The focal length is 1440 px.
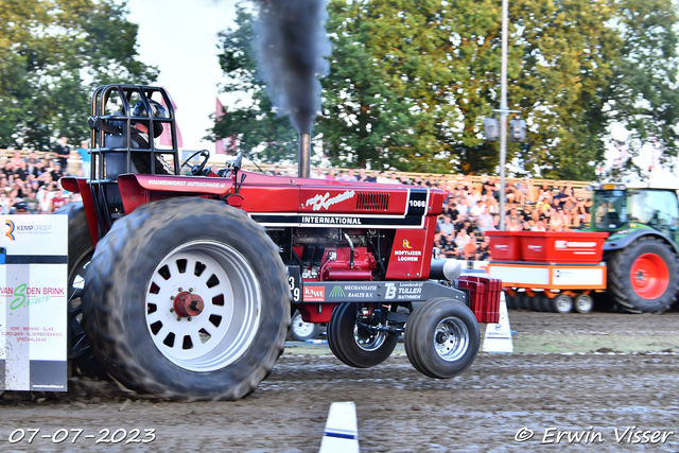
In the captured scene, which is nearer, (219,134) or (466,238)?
(466,238)

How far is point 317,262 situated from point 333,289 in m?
0.65

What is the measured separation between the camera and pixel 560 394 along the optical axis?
1147cm

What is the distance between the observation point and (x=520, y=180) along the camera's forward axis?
36156 millimetres

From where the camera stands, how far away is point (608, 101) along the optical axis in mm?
54687

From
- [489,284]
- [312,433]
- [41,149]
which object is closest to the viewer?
[312,433]

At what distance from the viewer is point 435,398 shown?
36.3 feet

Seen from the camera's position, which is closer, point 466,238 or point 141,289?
point 141,289

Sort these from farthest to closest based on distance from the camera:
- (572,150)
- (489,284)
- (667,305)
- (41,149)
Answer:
(572,150)
(41,149)
(667,305)
(489,284)

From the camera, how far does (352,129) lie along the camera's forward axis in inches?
1578

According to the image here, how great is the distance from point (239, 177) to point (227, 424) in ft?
11.4

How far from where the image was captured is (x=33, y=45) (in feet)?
115

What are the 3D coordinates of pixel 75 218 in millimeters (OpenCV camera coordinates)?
(-2190, -71, 12000)

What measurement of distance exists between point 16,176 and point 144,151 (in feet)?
44.0

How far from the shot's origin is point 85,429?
8.30 meters

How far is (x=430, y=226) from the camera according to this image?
13.4 m

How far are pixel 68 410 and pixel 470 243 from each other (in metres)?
22.6

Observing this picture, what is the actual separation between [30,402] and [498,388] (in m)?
4.05

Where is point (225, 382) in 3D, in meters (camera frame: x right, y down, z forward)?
(-0.79, 1.08, 9.97)

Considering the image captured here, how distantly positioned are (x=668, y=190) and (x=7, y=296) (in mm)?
21385

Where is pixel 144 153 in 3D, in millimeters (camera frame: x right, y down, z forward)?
(-1474, -554, 10937)

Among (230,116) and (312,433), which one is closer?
(312,433)

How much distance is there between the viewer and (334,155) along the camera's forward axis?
39937 mm
